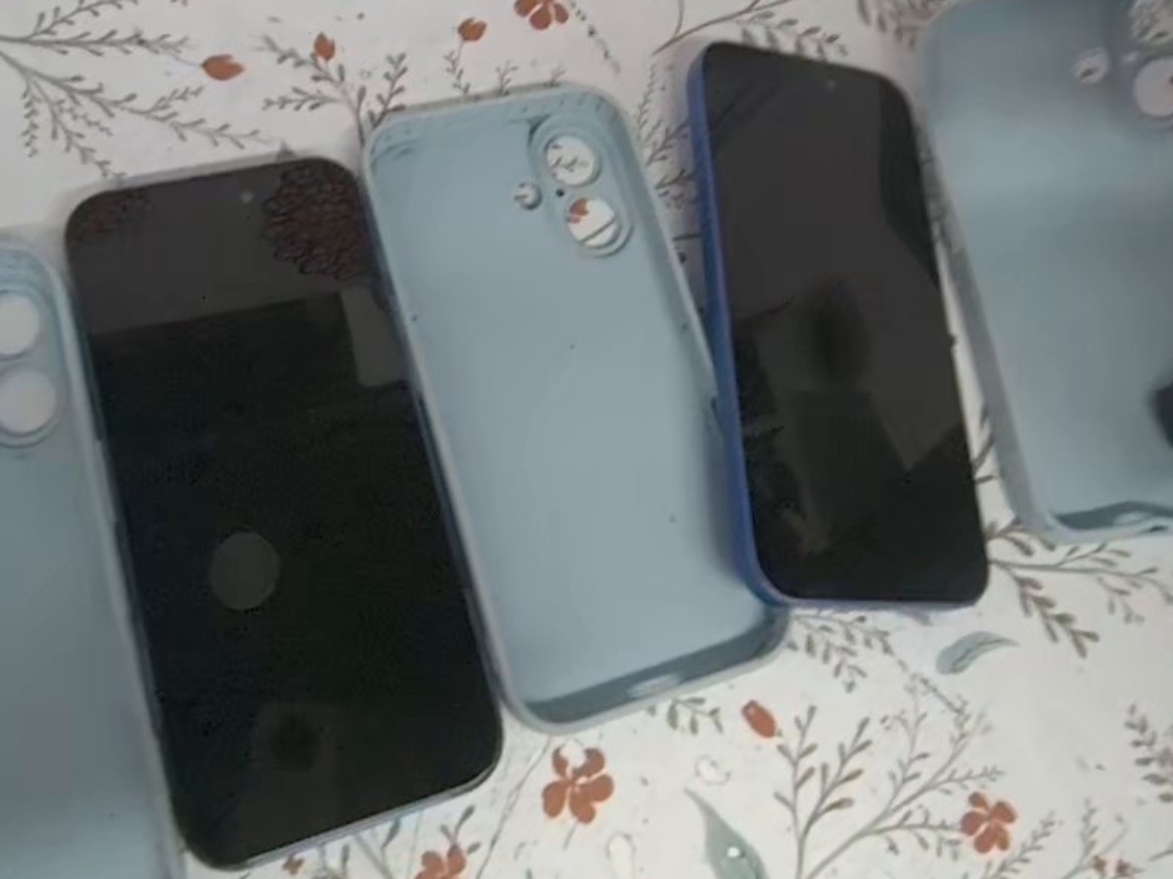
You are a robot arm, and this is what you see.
Sliding the phone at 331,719 over to the pale blue case at 559,354 would move it in the image in this vertical direction: up.
direction to move the phone to reach the pale blue case at 559,354, left or right: right
